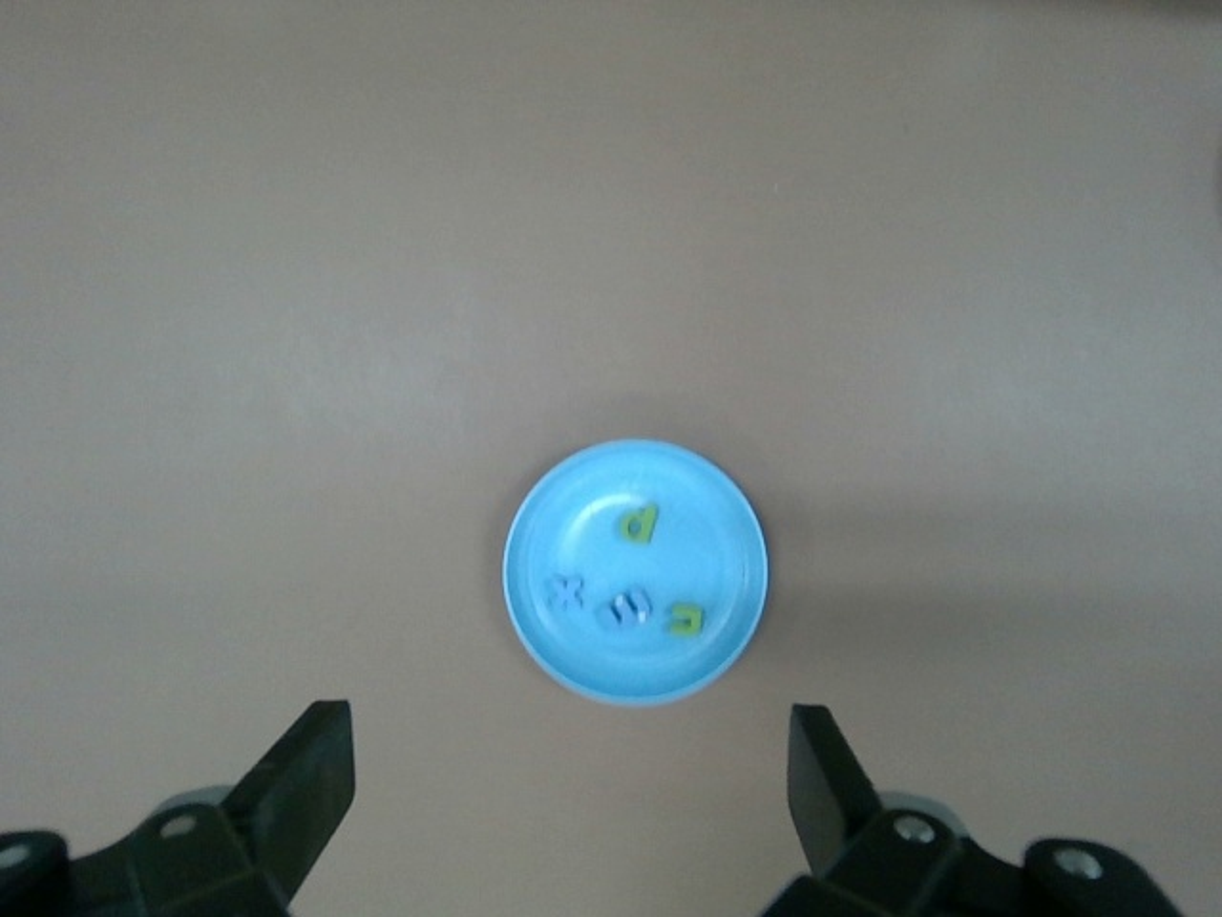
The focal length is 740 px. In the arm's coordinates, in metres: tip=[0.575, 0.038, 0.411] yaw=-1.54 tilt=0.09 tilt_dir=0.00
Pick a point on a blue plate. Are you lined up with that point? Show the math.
Blue plate: at (634, 553)
Going straight down, the gripper lands at: (604, 547)
Gap right in the picture ≈ 0.024 m
Gap up in the picture ≈ -0.005 m
Picture right, in the arm's axes = (cos(yaw), sin(yaw)) = (cos(-1.54), sin(-1.54)) = (0.031, -1.000)
Picture up, in the arm's axes = (-sin(yaw), cos(yaw)) = (1.000, 0.031)
Move = gap right * picture right + gap up * picture up = 0.024 * (0.031, -1.000) + (-0.005) * (1.000, 0.031) = (-0.004, -0.024) m
Goal = tip + move = (0.575, 0.038) + (-0.004, -0.024) = (0.571, 0.014) m
Length of the move = sqrt((-0.004)^2 + (-0.024)^2) = 0.024 m
Lined up (within 0.02 m)? 0.024 >= 0.02, so no
